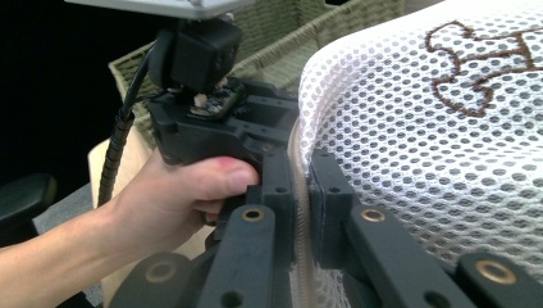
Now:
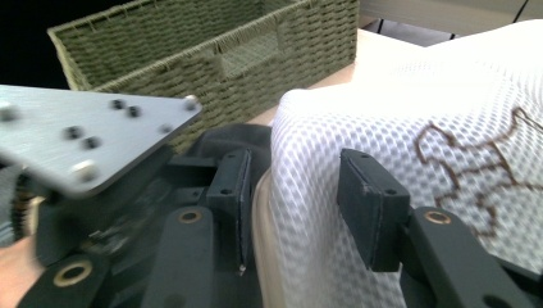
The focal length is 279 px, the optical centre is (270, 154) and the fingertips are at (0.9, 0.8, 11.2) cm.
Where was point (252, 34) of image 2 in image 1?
[292, 45]
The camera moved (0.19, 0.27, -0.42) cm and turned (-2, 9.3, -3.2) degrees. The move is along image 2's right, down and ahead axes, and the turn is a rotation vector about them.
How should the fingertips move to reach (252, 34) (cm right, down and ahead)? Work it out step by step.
Match in image 1: (292, 45)
Lens distortion: small
Corrected for the turn = (292, 45) rotated by (2, -9.3, 3.2) degrees = (253, 34)
Shift in x = 253 - 252 = 1 px, too small to triangulate
Depth ≈ 31.8 cm
Right of the camera = (x - centre x) · depth / focal length = (252 - 270) · 31.8 / 279 = -2.1 cm
Down from the camera = (y - centre y) · depth / focal length = (34 - 154) · 31.8 / 279 = -13.7 cm
Offset = (right, down, depth) - fingertips = (-2.1, -13.7, 31.8) - (0.9, 0.8, 11.2) = (-3.0, -14.5, 20.6) cm
Between the fingers? no
